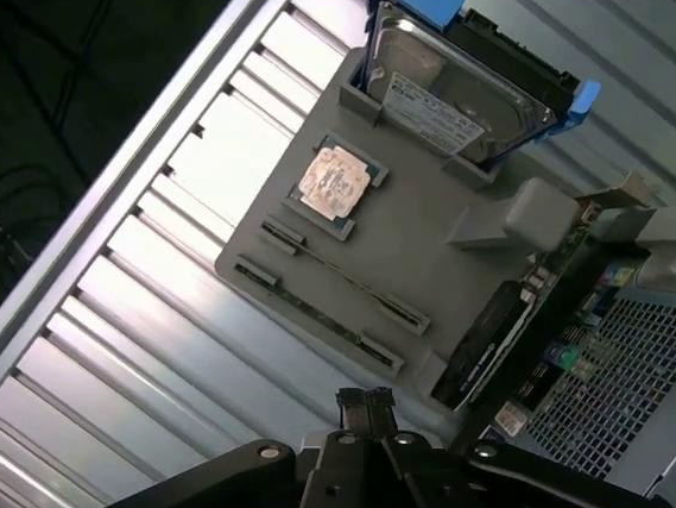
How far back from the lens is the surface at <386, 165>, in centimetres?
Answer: 36 centimetres or so.
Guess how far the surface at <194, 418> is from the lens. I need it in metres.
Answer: About 0.37 metres from the camera.
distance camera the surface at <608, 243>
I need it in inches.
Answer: It's roughly 14 inches from the lens.
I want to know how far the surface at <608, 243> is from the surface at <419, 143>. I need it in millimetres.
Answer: They're about 161 millimetres apart.
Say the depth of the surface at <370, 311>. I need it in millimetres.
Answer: The surface at <370, 311> sits about 358 millimetres away.
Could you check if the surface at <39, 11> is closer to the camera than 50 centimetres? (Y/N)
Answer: N
